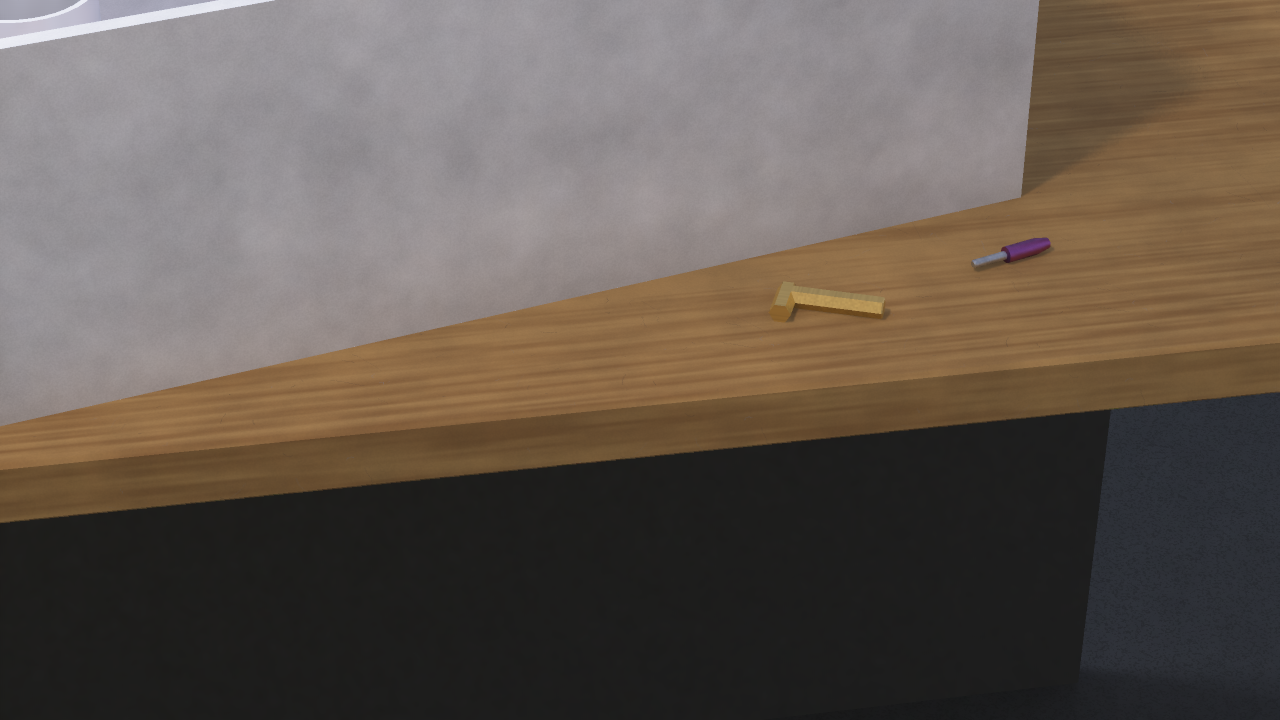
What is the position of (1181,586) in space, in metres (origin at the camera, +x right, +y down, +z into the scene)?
(0.463, 0.194, 2.319)

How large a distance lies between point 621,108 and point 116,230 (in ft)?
0.73

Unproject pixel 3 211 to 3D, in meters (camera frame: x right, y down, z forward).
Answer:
(-0.252, -0.059, 1.075)

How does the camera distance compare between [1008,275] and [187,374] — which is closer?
[187,374]

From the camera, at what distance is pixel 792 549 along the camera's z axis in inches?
82.00

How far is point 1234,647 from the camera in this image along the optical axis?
88.62 inches

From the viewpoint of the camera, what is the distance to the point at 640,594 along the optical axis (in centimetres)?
208.0

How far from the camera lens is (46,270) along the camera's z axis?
109.7 cm

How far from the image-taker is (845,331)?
118.9 cm

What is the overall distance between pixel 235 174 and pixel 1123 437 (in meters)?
1.53

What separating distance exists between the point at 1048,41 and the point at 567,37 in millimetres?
377

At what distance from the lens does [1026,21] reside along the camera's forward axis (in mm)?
1234

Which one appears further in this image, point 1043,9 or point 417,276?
point 1043,9

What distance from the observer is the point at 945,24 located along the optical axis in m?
1.22

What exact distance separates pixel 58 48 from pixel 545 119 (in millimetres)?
214

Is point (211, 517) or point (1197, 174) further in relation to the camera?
point (211, 517)

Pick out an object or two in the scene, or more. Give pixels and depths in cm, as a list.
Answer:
- hex key (823, 302): 119.8 cm

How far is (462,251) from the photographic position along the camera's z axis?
117.4 cm
